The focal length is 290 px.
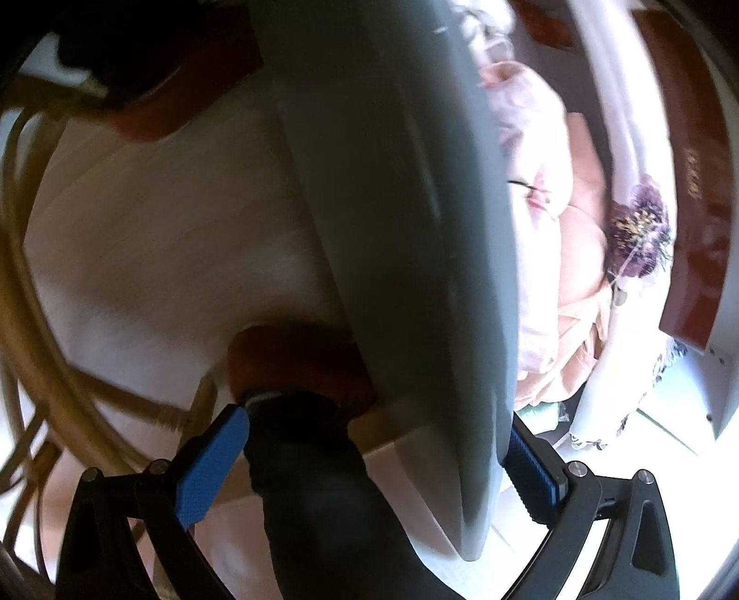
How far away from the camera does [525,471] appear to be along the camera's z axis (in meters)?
0.070

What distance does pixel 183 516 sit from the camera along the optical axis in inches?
1.82

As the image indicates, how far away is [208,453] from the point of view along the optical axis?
6.9cm

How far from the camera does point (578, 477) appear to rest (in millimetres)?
54

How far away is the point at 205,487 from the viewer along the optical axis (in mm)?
63

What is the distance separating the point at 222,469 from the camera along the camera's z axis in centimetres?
7.7

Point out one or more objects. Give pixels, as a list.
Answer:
- red-brown shoe (295, 360)
